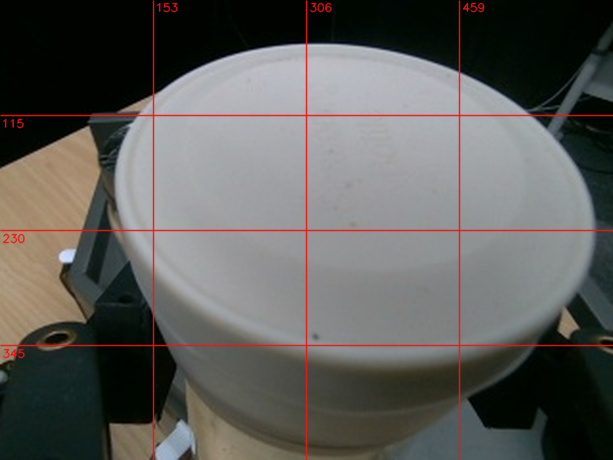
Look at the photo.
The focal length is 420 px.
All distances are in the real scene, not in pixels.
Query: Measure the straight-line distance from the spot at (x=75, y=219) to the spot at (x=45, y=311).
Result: 11.4 centimetres
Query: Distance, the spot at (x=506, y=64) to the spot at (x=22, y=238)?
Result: 215.0 centimetres
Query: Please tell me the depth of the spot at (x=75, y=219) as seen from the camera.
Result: 41.9 centimetres
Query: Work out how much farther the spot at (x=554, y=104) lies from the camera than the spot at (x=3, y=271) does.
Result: 168.2 centimetres
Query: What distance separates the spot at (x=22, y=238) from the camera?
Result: 39.5 centimetres
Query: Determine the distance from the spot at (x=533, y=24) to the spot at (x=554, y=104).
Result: 39.7 centimetres
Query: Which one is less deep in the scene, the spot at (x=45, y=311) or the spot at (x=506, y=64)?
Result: the spot at (x=45, y=311)
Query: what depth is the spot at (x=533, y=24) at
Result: 186.2 centimetres
